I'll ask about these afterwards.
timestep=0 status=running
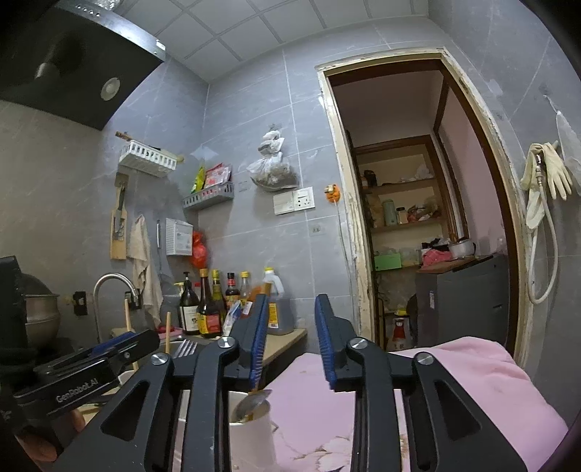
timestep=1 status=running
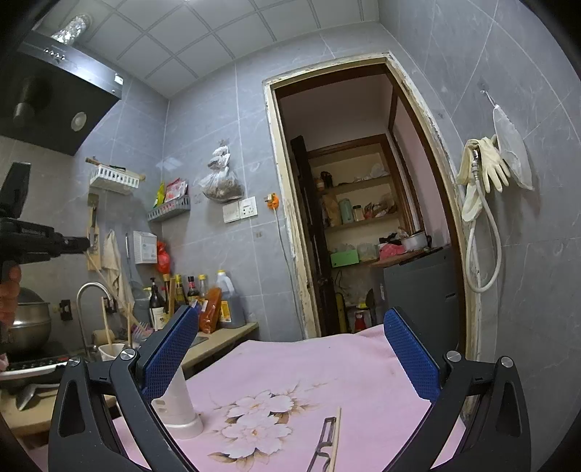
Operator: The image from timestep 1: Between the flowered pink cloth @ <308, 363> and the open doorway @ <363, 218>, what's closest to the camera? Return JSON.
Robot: {"answer": "flowered pink cloth"}
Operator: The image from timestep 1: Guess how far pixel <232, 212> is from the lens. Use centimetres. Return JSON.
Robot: {"answer_cm": 99.9}
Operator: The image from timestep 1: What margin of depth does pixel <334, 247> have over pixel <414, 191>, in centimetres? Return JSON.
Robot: {"answer_cm": 48.8}
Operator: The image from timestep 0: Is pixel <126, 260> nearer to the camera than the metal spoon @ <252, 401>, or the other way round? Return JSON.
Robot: {"answer": "metal spoon @ <252, 401>"}
